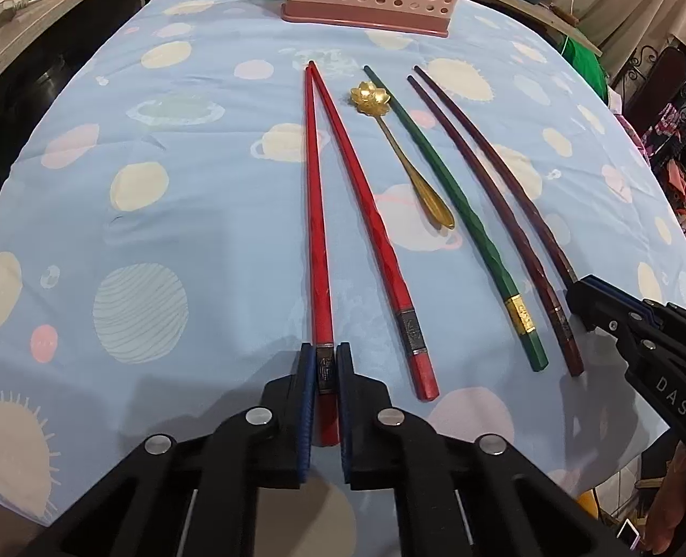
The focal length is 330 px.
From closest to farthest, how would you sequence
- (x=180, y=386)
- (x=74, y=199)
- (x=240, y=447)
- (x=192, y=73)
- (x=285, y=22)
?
(x=240, y=447) < (x=180, y=386) < (x=74, y=199) < (x=192, y=73) < (x=285, y=22)

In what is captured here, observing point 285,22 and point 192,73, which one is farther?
point 285,22

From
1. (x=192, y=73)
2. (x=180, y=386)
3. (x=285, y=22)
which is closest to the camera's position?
(x=180, y=386)

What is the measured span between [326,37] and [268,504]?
334 millimetres

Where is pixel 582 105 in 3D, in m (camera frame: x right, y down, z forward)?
(0.306, -0.211, 0.291)

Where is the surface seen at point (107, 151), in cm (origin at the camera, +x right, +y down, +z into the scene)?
(-14.5, -7.8, 15.5)

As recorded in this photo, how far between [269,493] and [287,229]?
116 mm

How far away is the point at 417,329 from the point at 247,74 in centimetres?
20.7

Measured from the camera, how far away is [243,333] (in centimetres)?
12.9

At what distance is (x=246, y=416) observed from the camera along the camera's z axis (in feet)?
0.25

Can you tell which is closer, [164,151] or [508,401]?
[508,401]

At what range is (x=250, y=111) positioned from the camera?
0.18 m

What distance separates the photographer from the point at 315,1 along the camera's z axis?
23.8cm

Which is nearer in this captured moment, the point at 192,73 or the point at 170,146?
the point at 170,146

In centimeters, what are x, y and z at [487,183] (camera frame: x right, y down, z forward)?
(9.1, -5.8, 18.6)

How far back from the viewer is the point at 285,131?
17.9 cm

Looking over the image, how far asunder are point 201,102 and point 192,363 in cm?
16.6

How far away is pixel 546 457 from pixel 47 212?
30.1cm

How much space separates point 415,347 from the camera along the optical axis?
5.32 inches

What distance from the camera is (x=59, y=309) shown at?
0.11 metres

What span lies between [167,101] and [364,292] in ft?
0.60

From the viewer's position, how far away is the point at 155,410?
109 mm

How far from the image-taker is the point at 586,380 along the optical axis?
144mm
